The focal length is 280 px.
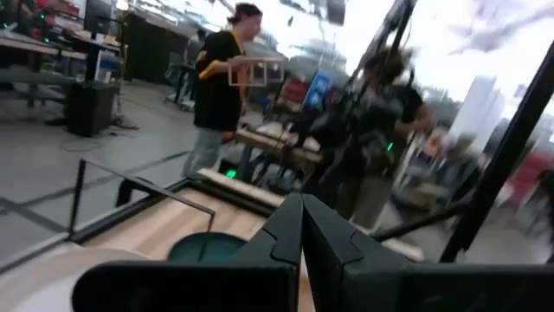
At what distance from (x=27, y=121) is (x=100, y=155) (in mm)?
1064

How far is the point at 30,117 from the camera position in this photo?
3234 millimetres

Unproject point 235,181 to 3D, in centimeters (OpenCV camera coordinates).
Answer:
(-14.6, 7.9, 95.5)

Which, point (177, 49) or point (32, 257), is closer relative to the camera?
point (32, 257)

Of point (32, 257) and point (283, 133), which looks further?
point (283, 133)

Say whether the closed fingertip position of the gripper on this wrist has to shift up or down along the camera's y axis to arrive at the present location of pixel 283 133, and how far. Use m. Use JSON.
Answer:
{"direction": "up", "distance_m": 0.207}

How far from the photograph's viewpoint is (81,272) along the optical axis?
36.7cm

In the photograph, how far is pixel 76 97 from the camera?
3.107 meters

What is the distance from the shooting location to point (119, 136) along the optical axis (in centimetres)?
350.8

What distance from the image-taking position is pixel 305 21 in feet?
15.670

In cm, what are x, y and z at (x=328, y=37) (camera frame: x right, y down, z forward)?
(85.1, -206.1, 477.4)

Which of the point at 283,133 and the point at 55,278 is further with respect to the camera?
the point at 283,133

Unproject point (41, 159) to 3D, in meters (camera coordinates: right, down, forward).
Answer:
(-2.077, 0.014, 2.428)

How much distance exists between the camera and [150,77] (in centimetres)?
536.5

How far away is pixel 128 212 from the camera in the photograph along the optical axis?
58.2cm

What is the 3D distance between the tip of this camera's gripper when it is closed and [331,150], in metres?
0.387

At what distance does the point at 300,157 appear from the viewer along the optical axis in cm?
181.9

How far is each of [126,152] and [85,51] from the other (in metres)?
1.675

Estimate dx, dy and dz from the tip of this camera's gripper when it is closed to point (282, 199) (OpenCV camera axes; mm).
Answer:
(3, 117, 810)

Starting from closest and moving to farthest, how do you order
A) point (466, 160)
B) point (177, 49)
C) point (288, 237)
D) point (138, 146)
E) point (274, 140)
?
point (288, 237)
point (274, 140)
point (466, 160)
point (138, 146)
point (177, 49)

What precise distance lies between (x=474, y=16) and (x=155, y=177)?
4.695m

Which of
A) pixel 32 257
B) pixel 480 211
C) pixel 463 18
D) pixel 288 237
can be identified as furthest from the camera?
pixel 463 18

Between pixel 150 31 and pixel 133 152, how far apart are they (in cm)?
313.1

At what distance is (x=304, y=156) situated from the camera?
181.1 cm

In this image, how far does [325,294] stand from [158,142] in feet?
13.165

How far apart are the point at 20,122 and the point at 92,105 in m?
0.734

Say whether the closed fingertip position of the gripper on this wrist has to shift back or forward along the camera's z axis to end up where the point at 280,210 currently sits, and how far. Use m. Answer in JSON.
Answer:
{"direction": "back", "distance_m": 0.022}
